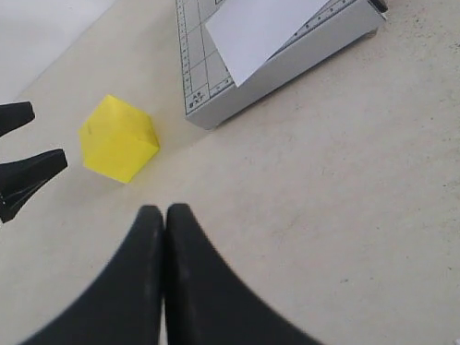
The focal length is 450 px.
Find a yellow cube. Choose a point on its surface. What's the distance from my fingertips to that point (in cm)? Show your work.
Where the fingertips would meet: pixel (164, 236), depth ≈ 12.0 cm
Yellow cube: pixel (117, 135), depth ≈ 46.5 cm
Ahead = object depth - fingertip depth = 46.5 - 12.0 = 34.5 cm
Right of the fingertips ≈ -4.9 cm
Down from the fingertips ≈ -1.2 cm
Distance = √(ahead² + right² + down²) = √(34.5² + (-4.9)² + (-1.2)²) = 34.9 cm
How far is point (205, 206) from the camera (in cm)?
40.5
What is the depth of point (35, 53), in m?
0.85
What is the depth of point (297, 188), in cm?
33.9
